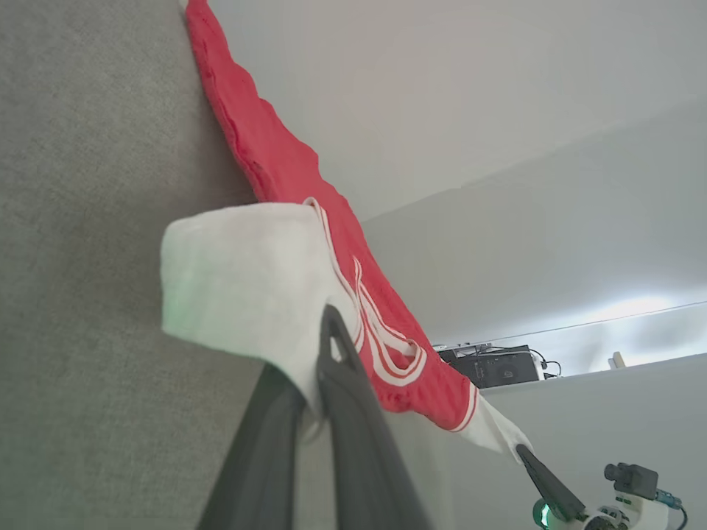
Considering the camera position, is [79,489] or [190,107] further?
[190,107]

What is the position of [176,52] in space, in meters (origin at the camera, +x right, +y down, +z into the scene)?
(-0.133, -0.160, 0.252)

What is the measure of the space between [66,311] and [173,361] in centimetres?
5.6

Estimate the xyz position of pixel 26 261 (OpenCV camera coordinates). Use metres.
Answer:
(-0.131, -0.001, 0.130)

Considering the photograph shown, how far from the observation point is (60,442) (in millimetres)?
129

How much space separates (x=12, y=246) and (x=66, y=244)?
0.021 metres

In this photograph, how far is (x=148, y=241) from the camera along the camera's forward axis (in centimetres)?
18.3

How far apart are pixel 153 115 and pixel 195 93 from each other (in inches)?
2.21

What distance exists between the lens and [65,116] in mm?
159

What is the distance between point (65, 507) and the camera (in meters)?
0.126

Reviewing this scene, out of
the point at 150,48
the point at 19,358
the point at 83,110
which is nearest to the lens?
the point at 19,358

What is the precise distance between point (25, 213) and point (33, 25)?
105mm

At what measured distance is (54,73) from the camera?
0.524ft

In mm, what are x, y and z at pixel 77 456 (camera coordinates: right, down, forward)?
(-110, 77, 133)

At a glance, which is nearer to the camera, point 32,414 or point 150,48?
point 32,414

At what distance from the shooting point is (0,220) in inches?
4.93

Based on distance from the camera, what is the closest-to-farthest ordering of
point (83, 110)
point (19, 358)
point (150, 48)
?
1. point (19, 358)
2. point (83, 110)
3. point (150, 48)

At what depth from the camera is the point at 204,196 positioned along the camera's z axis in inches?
9.07

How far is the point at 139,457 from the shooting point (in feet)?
0.506

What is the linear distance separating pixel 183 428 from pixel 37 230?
0.377 ft

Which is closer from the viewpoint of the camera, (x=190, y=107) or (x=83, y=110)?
(x=83, y=110)

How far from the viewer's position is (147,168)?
19.5cm

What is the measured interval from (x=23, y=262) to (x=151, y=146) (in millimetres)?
101
